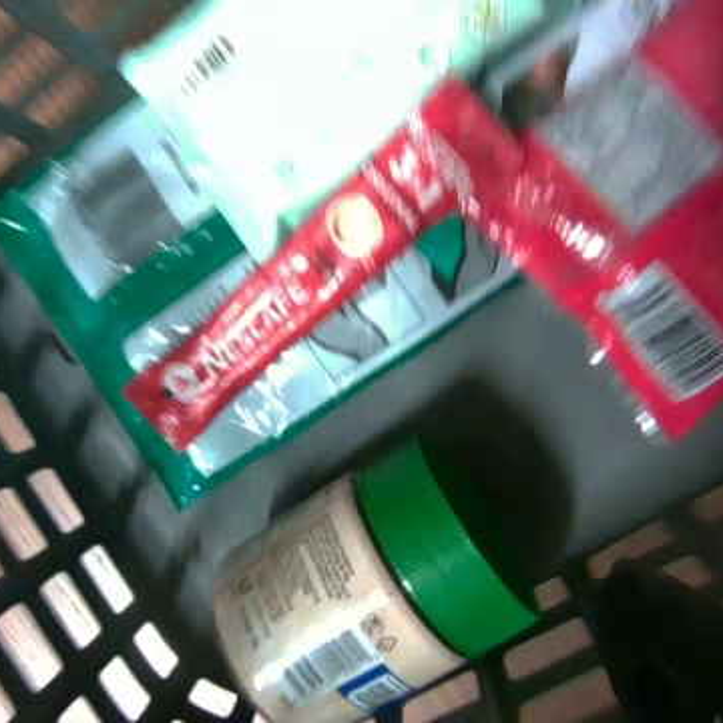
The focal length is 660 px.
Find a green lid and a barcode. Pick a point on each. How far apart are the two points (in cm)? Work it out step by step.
Green lid: pixel (412, 495), depth ~ 18.4 cm
Barcode: pixel (675, 338), depth ~ 19.6 cm
Gap in the image plane ~ 9.3 cm
Depth gap = 19.6 - 18.4 = 1.2 cm
Total distance = sqrt(gap in the image plane**2 + depth gap**2) = sqrt(9.3**2 + 1.2**2) = 9.4 cm
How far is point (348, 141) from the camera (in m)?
0.208
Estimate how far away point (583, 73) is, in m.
0.202
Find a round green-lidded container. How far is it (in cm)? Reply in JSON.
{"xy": [364, 595], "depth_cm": 18.1}
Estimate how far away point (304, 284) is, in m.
0.220
